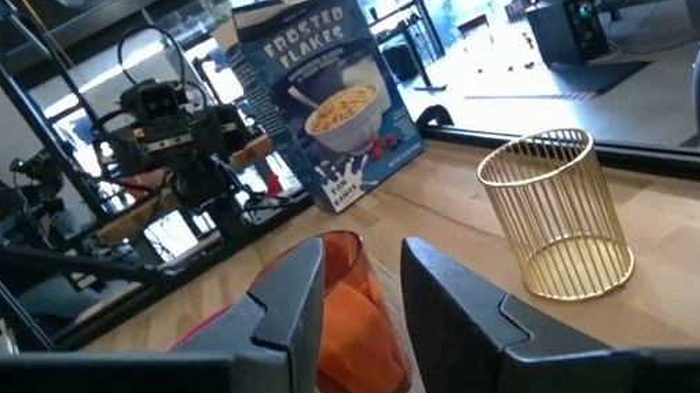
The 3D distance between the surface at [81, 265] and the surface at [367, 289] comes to 0.591 meters.
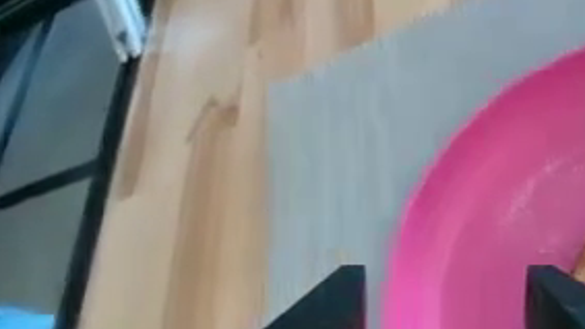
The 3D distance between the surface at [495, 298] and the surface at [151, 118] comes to 0.275 meters.
